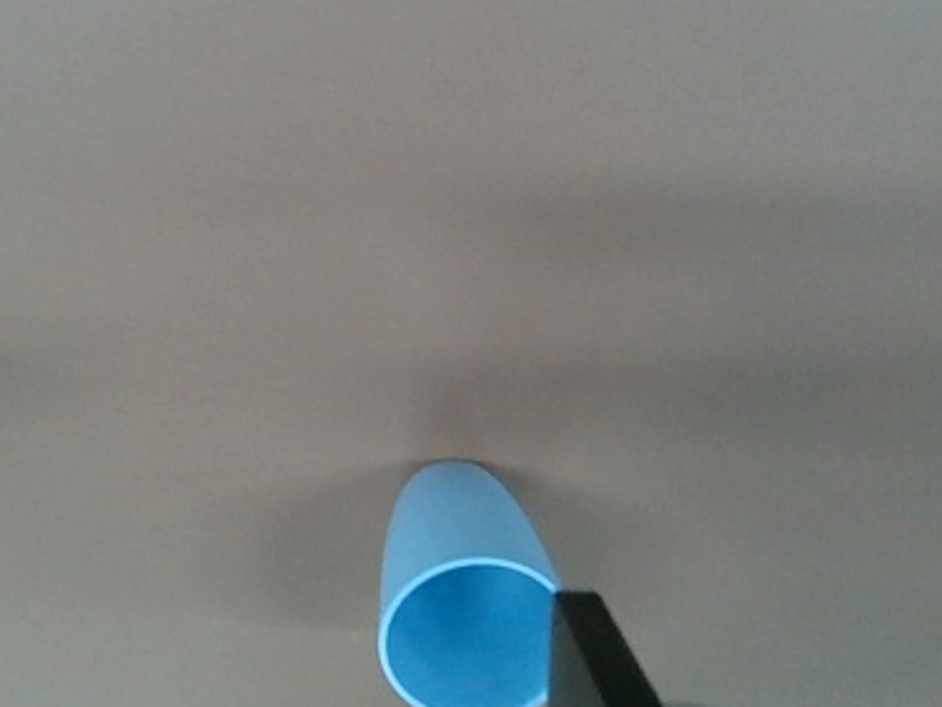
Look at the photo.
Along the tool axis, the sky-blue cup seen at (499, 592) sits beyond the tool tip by 272 mm.
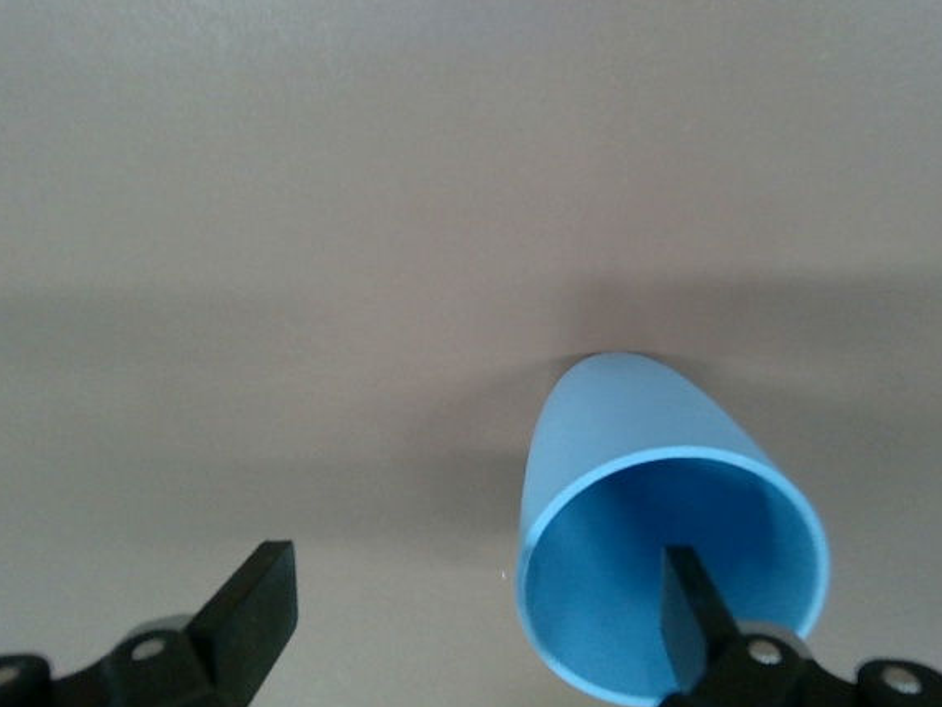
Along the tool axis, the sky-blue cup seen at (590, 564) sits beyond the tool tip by 41 mm.
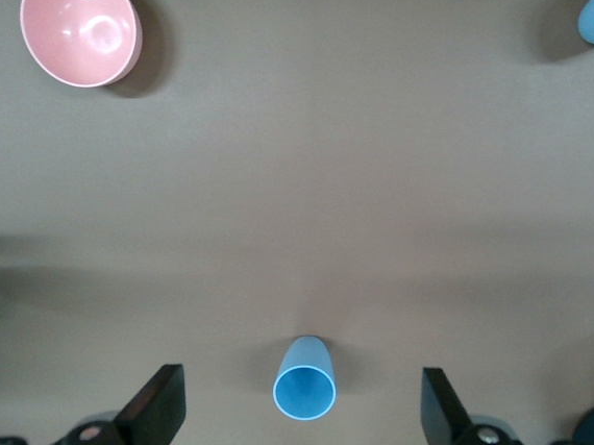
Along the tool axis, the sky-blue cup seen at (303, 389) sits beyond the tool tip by 377 mm.
